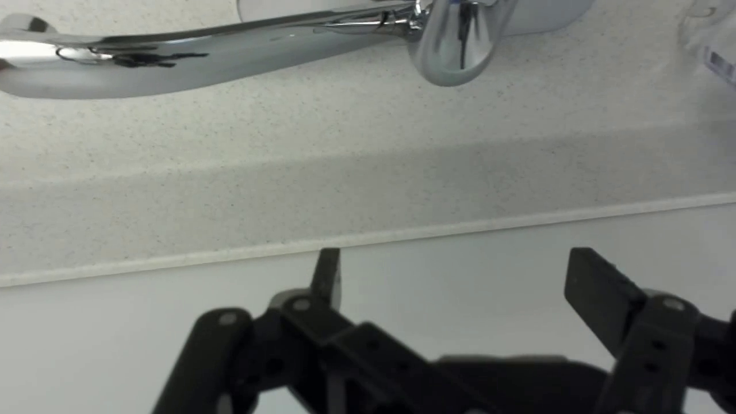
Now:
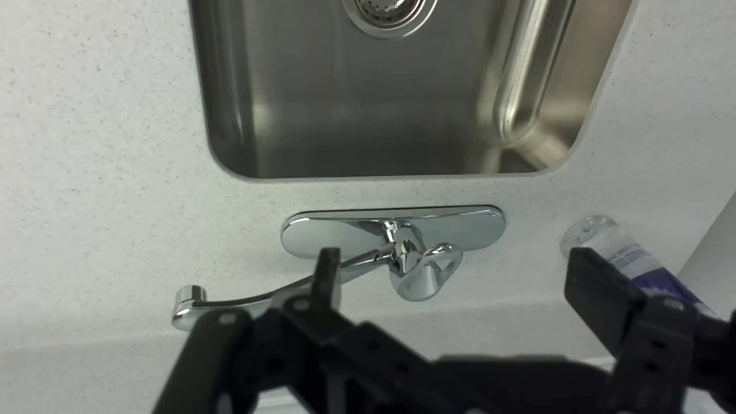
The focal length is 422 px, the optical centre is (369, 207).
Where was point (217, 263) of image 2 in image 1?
hidden
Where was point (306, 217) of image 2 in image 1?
out of view
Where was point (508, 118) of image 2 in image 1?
out of view
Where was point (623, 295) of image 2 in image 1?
on the gripper
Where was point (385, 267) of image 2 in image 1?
[406, 69]
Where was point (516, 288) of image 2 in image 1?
[598, 107]
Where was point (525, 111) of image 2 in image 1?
out of view
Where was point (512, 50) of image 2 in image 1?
out of view
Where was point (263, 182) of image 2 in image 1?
out of view
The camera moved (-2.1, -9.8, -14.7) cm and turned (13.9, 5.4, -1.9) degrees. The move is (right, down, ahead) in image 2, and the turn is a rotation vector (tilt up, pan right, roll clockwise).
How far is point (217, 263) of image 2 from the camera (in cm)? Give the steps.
Match in image 1: hidden, so can't triangulate
Depth by eye ≈ 46.0 cm
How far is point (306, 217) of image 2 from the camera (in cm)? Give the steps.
Match in image 1: out of view, so can't triangulate
Depth by eye ≈ 43.9 cm
